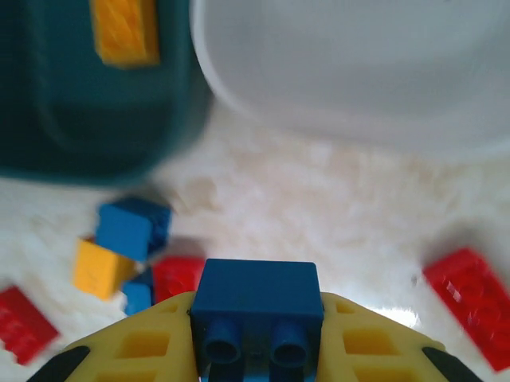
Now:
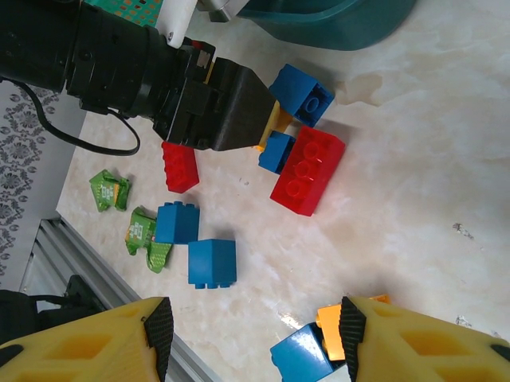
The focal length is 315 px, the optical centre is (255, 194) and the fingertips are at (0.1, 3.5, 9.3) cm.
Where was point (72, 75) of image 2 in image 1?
out of view
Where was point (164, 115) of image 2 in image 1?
out of view
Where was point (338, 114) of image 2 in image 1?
[185, 227]
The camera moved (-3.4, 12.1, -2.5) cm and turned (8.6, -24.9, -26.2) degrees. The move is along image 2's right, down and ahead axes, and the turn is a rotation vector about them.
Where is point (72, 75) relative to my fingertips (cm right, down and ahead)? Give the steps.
In image 1: out of view, so can't triangulate
Depth by eye ~ 17.4 cm
Right of the camera ~ -10.3 cm
Down from the camera ~ -6.7 cm
Offset = (right, down, depth) - fingertips = (-10.3, -6.7, 17.4) - (0.1, 3.5, 9.3) = (-10.4, -10.2, 8.1) cm
Between the fingers? no
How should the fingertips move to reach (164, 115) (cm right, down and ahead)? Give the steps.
In image 1: out of view, so can't triangulate
Depth by eye ~ 20.2 cm
Right of the camera = (x - centre x) * depth / focal length = (164 - 255) * 20.2 / 315 = -5.8 cm
Down from the camera = (y - centre y) * depth / focal length = (115 - 194) * 20.2 / 315 = -5.1 cm
Offset = (right, down, depth) - fingertips = (-5.8, -5.1, 20.2) - (0.1, 3.5, 9.3) = (-5.9, -8.6, 10.9) cm
Between the fingers? no
